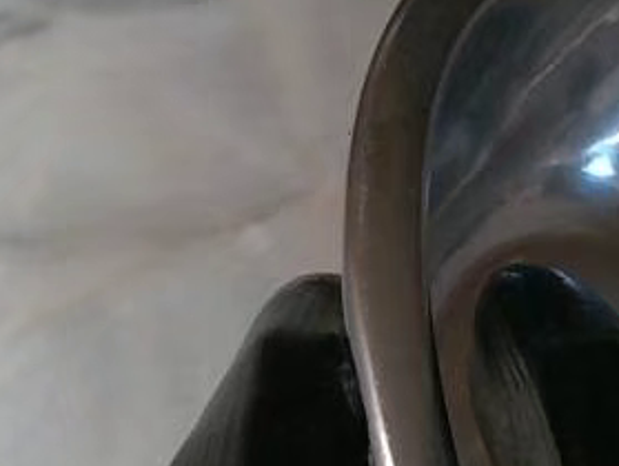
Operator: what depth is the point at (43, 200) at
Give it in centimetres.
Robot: 70
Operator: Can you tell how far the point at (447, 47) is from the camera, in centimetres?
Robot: 11
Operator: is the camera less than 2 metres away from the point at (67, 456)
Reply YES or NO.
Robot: YES
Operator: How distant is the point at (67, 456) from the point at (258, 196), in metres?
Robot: 0.24
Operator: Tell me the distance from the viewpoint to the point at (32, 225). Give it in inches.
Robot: 27
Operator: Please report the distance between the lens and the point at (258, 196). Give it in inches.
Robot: 29
